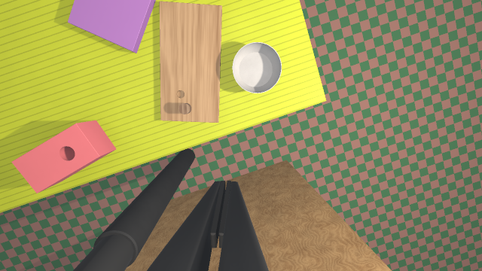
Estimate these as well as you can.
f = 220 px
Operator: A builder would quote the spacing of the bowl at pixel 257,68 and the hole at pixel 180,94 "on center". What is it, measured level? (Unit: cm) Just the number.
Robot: 15.2
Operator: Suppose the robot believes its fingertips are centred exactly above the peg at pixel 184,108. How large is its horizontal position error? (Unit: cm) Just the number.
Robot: 8.6
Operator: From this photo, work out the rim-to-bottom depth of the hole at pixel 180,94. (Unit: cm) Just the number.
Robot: 0.6
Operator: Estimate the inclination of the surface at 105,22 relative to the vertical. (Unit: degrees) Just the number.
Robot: 90
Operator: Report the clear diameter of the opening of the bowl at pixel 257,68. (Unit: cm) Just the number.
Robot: 8.8
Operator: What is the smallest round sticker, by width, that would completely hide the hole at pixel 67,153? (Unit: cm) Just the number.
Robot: 2.6
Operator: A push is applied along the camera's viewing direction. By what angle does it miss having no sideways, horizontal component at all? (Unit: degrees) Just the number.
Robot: 10
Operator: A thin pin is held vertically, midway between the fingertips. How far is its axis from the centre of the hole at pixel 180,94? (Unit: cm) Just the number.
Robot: 10.6
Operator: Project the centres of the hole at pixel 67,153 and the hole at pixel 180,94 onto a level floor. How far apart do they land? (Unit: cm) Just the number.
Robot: 21.4
